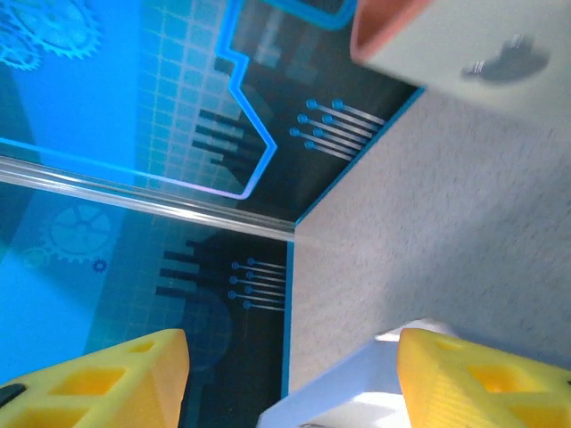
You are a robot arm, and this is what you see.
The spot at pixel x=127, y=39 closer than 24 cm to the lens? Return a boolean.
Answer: False
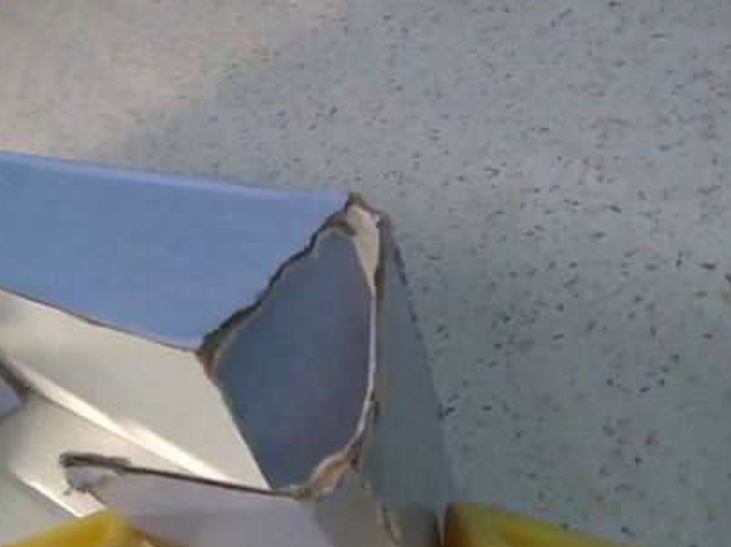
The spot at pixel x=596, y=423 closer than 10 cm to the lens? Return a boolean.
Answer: False
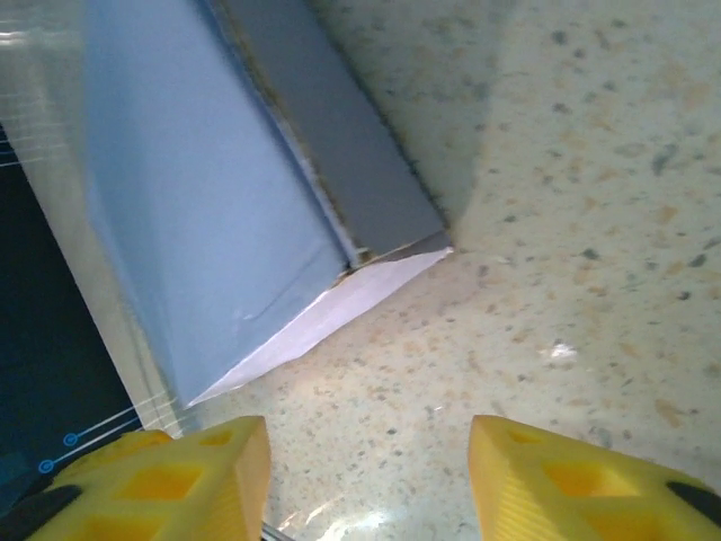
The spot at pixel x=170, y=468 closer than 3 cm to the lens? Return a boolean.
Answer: False
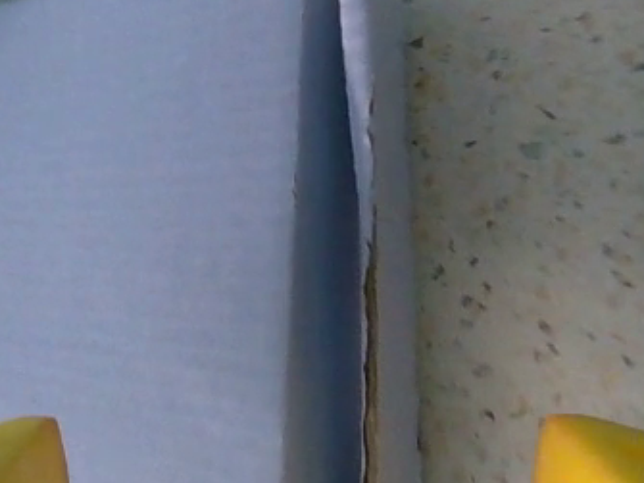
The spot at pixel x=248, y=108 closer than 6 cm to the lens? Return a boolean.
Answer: False
